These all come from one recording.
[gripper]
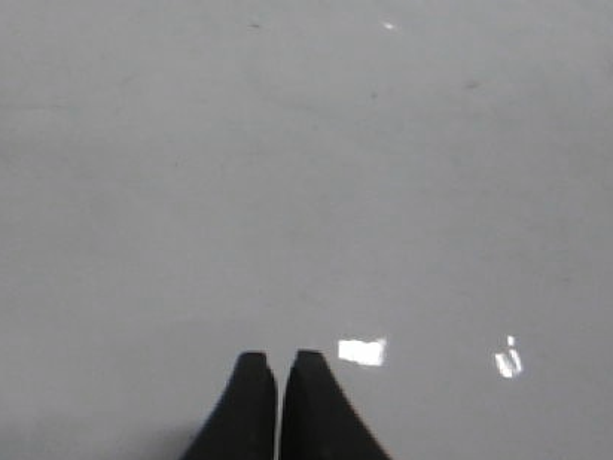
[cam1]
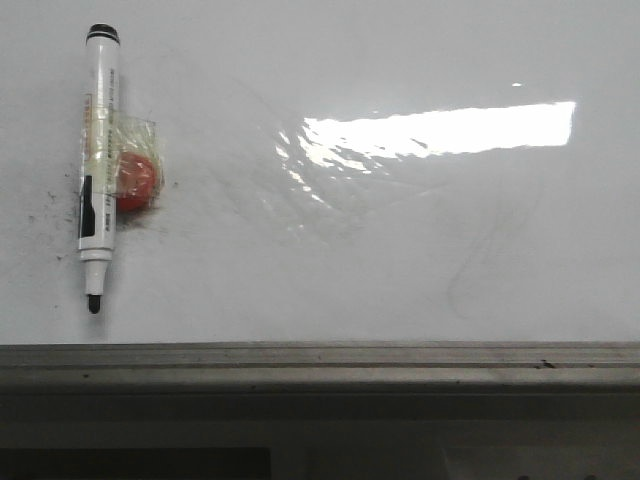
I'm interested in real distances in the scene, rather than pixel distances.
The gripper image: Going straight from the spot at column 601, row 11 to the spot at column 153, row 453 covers 13.8 cm.
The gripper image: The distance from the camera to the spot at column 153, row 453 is 15.9 cm.
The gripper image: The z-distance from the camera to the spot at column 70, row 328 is 16.0 cm.
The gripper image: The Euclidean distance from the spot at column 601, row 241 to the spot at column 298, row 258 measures 6.6 cm.
